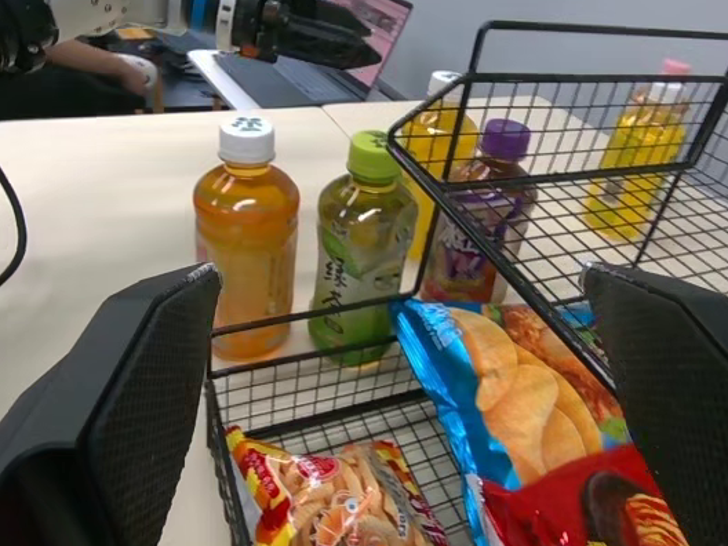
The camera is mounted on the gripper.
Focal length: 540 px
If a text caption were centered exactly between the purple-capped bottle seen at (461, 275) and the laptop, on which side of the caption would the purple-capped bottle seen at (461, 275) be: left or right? right
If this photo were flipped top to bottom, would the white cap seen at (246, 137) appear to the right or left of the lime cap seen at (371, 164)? left
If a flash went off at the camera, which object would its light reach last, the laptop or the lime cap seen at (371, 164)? the laptop
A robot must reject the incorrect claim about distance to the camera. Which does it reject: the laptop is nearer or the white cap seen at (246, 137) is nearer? the laptop is nearer
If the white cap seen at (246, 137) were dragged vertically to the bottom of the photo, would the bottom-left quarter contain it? yes
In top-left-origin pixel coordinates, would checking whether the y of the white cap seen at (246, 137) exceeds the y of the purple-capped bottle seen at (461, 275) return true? no
